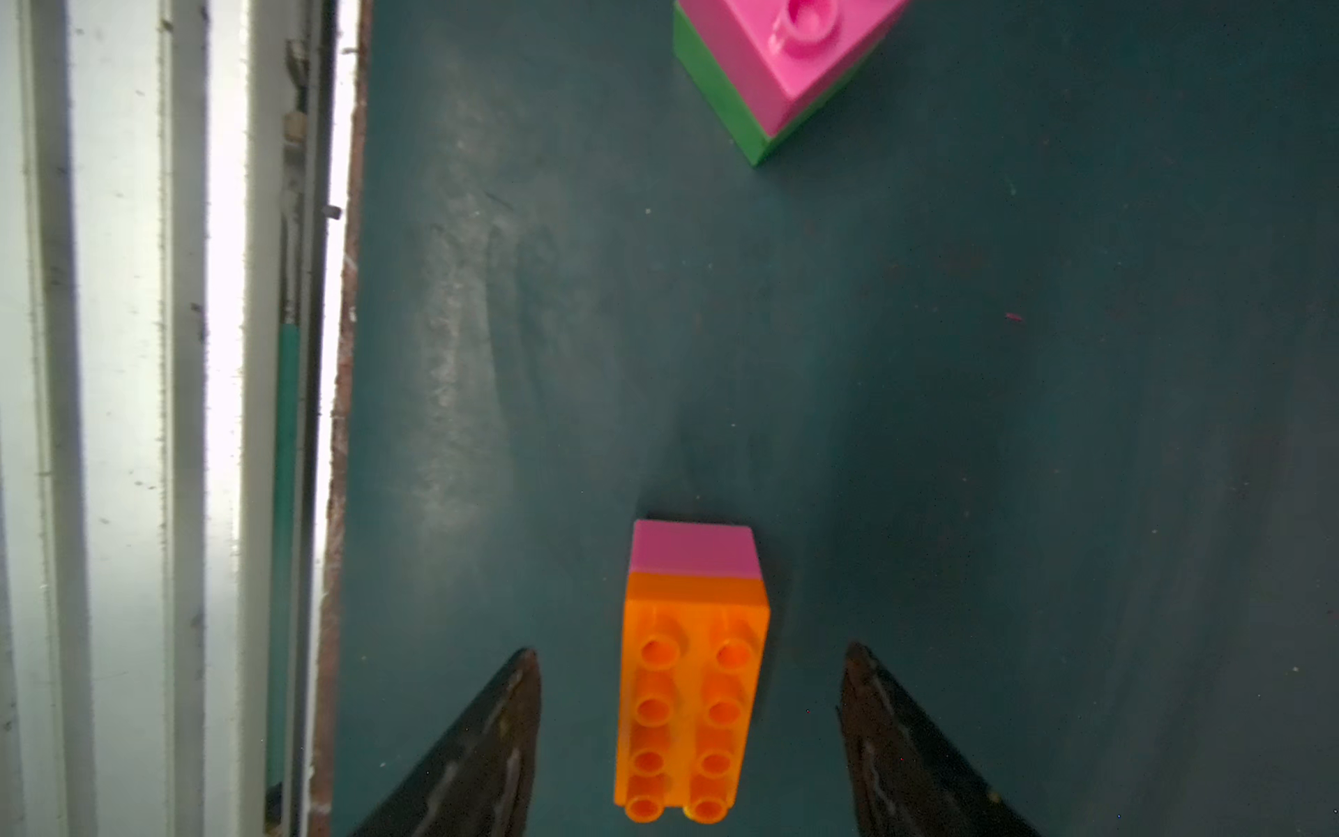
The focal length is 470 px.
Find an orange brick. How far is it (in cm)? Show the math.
Pixel: (694, 623)
Edge pixels: (620, 696), (752, 703)
Size in the image = sqrt((752 - 620)^2 + (703 - 696)^2) = 132 px
True size ≈ 3.1 cm
Distance from the camera = focal length * true size / size in the image = 470 * 3.1 / 132 = 11.0 cm
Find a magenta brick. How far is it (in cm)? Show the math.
Pixel: (708, 550)
Edge pixels: (632, 545), (756, 553)
Size in the image = sqrt((756 - 632)^2 + (553 - 545)^2) = 124 px
True size ≈ 3.2 cm
Distance from the camera = focal length * true size / size in the image = 470 * 3.2 / 124 = 12.1 cm
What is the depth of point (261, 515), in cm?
13.1
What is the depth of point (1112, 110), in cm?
12.6
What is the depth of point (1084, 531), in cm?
14.6
